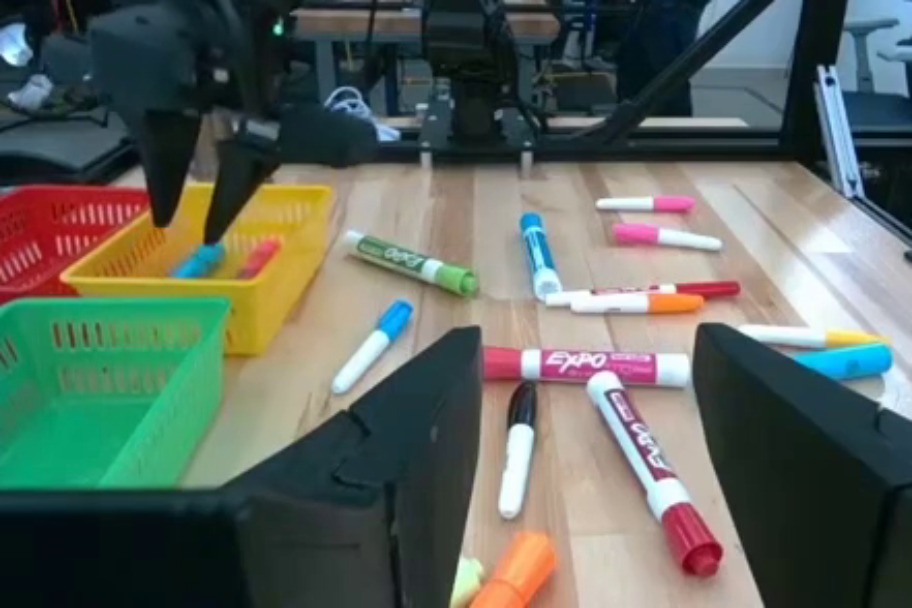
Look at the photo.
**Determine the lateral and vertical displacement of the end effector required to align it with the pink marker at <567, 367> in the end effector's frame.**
0.8 centimeters to the right and 13.7 centimeters down

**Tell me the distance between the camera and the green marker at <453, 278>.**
46.4 centimeters

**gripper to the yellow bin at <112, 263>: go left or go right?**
left

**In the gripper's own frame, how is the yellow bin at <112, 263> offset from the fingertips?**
26.5 centimeters to the left, 9.3 centimeters down and 27.5 centimeters forward

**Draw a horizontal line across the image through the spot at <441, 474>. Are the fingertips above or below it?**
above

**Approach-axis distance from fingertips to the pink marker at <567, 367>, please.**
23.1 centimeters

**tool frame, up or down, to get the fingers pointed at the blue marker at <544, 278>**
down

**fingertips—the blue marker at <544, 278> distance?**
35.3 centimeters

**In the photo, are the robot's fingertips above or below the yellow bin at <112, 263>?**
below

